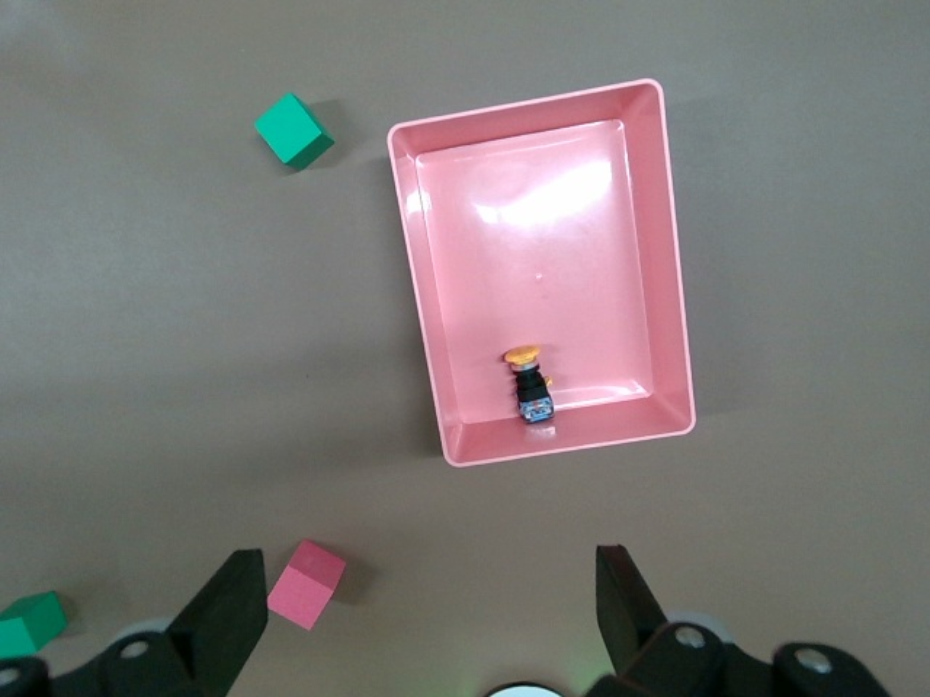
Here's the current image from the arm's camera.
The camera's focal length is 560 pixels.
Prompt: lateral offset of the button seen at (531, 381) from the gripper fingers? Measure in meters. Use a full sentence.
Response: Measured left/right from the fingertips, the button seen at (531, 381) sits 0.082 meters to the right.

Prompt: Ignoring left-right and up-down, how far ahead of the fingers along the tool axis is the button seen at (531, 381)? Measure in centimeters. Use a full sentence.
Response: In the gripper's forward direction, the gap from the tips to the button seen at (531, 381) measures 43.7 centimeters.

